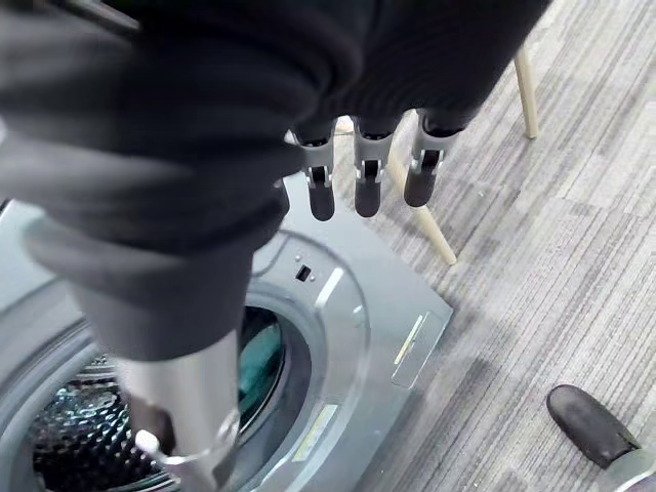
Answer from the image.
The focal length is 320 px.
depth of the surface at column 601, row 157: 57.0 cm.
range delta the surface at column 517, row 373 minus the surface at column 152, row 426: 43.9 cm.
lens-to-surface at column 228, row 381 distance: 7.6 cm.
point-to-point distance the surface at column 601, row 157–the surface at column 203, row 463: 76.4 cm.
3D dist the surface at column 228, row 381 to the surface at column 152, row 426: 1.8 cm.
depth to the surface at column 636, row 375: 43.7 cm.
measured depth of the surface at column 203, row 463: 8.0 cm.
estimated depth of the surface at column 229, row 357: 7.4 cm.
